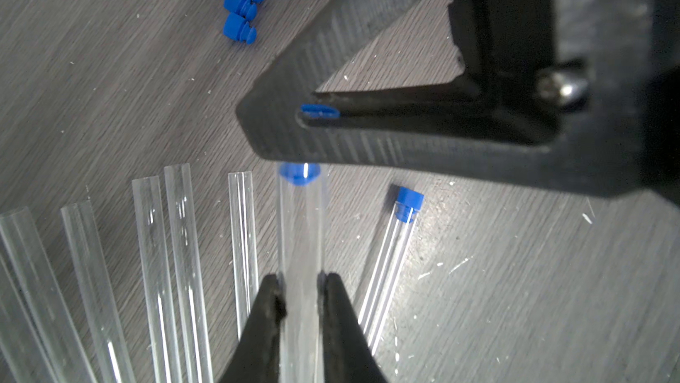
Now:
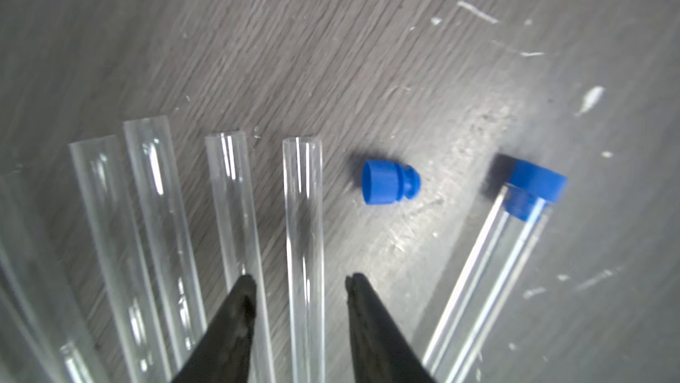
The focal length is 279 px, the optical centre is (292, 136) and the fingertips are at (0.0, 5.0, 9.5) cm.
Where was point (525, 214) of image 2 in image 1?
[405, 218]
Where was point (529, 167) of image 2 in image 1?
[405, 190]
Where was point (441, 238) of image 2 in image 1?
[362, 239]
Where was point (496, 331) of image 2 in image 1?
[403, 306]
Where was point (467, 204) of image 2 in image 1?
[376, 215]
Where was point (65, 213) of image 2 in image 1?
[115, 230]
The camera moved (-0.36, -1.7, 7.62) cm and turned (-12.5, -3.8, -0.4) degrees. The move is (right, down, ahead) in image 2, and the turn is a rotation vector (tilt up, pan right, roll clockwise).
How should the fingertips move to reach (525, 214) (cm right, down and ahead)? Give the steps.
Match in image 1: (405, 218)
Lens distortion: small
Without the rotation = (405, 218) rotated by (12.5, 3.8, 0.4) degrees = (422, 157)
Shift in x = 422 - 525 = -103 px
Pixels from centre = 422 - 292 = 130 px
Depth = (focal length · move right - pixels from centre · move ahead) / shift = (279 · (-0.36) - 130 · 7.62) / (-103) = (-100.44 - 990.6) / (-103) = -1091.04 / (-103) = 10.6 cm
Right of the camera ≈ 8.9 cm
Down from the camera ≈ 2.8 cm
From the fingertips = (right, down, depth) - fingertips = (8.9, 2.8, 10.6) - (0.0, 5.0, 9.5) = (8.9, -2.2, 1.1) cm
Between the fingers? no
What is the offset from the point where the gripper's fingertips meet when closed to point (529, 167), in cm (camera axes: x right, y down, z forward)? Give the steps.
Match in image 1: (405, 190)
Lens distortion: small
Without the rotation = (405, 190) rotated by (12.5, 3.8, 0.4) degrees = (425, 130)
Shift in x = 425 - 529 = -104 px
Pixels from centre = 425 - 292 = 133 px
Depth = (focal length · move right - pixels from centre · move ahead) / shift = (279 · (-0.36) - 133 · 7.62) / (-104) = (-100.44 - 1013.46) / (-104) = -1113.9 / (-104) = 10.7 cm
Right of the camera = (x - centre x) · depth / focal length = (529 - 292) · 10.7 / 279 = 9.1 cm
Down from the camera = (y - centre y) · depth / focal length = (167 - 136) · 10.7 / 279 = 1.2 cm
From the fingertips = (right, down, depth) - fingertips = (9.1, 1.2, 10.7) - (0.0, 5.0, 9.5) = (9.1, -3.8, 1.2) cm
Between the fingers? no
